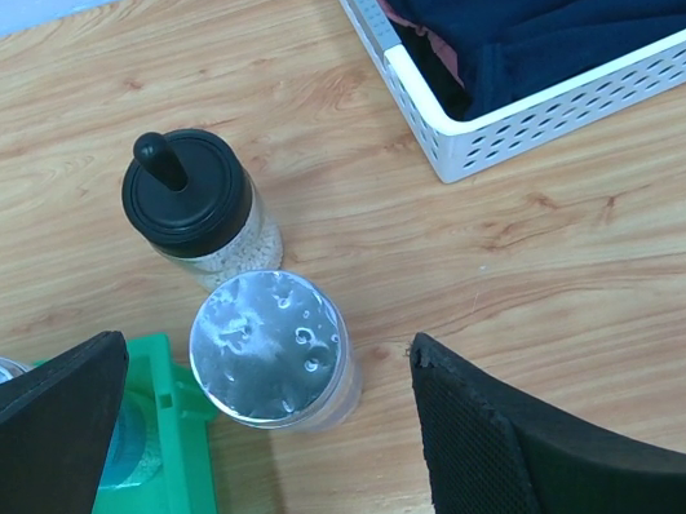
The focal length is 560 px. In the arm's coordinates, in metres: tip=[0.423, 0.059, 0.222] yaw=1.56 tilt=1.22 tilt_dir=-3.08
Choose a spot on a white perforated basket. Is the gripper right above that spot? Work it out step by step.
White perforated basket: pixel (465, 147)
Spot straight below the gripper: (295, 378)
Gap right in the image ≈ 0.081 m
Gap up in the image ≈ 0.141 m
Image right, in the arm's axes = (cos(yaw), sin(yaw)) = (cos(1.56), sin(1.56)) = (0.011, 1.000)
Image up, in the arm's axes = (-sin(yaw), cos(yaw)) = (-1.000, 0.011)
Move = gap right · image right + gap up · image up = 0.081 · (0.011, 1.000) + 0.141 · (-1.000, 0.011) = (-0.140, 0.083) m
Target = tip + move = (0.423, 0.059) + (-0.140, 0.083) = (0.283, 0.142) m
Distance to move = √((-0.140)² + 0.083²) = 0.163 m
Lined up (within 0.02 m)? 0.163 ≥ 0.02, so no
